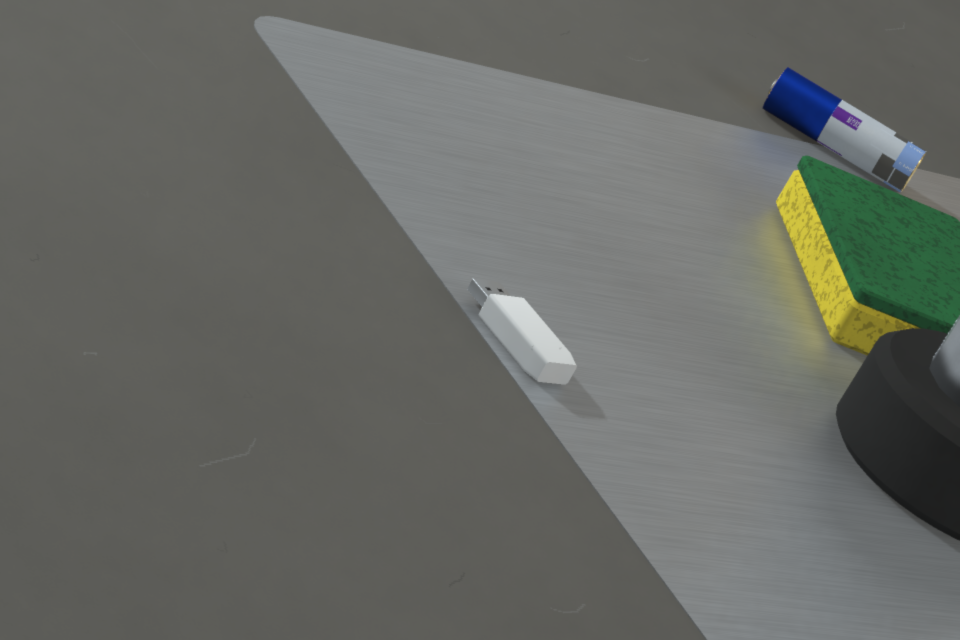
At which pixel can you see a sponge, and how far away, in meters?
(871,255), 1.160 meters

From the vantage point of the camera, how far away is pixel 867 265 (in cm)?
114.9

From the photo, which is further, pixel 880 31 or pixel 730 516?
pixel 880 31

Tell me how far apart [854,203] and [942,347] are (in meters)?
0.16

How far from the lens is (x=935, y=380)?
1.05 m

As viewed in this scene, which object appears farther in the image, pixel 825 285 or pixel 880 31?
pixel 880 31

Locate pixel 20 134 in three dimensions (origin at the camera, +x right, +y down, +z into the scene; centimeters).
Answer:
(-14.4, -5.8, 96.5)

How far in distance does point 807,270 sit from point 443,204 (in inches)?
6.81

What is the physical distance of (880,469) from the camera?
1.04 m

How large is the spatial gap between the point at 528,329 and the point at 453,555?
5.73 inches

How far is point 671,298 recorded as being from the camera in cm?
109.9

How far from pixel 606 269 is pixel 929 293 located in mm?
138

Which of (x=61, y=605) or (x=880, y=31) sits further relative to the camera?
(x=880, y=31)

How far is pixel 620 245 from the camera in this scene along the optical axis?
44.07 inches

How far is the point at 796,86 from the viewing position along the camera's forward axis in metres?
1.31

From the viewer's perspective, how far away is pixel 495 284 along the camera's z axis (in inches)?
40.12

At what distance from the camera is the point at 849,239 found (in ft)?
3.82

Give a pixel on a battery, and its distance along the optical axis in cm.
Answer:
(843, 129), 131.1 cm

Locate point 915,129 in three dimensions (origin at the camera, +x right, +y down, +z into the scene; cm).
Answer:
(20.0, -8.7, 140.9)
